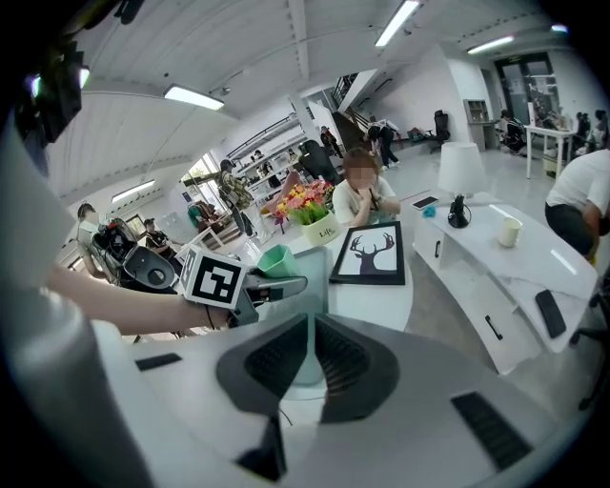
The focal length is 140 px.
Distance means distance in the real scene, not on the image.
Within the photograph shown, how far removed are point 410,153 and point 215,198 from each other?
21.190 ft

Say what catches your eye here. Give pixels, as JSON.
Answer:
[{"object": "cup", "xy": [274, 260]}]

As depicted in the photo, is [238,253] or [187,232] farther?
[187,232]

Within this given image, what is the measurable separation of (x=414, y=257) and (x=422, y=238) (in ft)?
0.750

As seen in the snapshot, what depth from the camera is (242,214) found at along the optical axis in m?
2.302

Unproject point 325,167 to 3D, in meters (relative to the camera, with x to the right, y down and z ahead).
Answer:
(0.219, -1.036, 1.837)

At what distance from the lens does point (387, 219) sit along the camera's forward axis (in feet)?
3.247

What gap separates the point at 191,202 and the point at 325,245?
544.7 centimetres

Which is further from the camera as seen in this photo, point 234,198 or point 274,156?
point 274,156

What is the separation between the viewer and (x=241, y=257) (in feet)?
8.264

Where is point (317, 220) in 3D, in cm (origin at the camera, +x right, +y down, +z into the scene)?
(2.6, -6.8, 43.5)

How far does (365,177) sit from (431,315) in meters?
0.904

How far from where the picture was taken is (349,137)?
453.5 centimetres

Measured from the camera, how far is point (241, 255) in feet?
8.466

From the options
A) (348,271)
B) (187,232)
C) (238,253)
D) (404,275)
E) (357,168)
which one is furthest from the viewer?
(187,232)

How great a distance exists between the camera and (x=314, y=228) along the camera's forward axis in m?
0.431

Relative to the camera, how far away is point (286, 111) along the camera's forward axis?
3.437 m

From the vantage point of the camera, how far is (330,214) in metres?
0.438
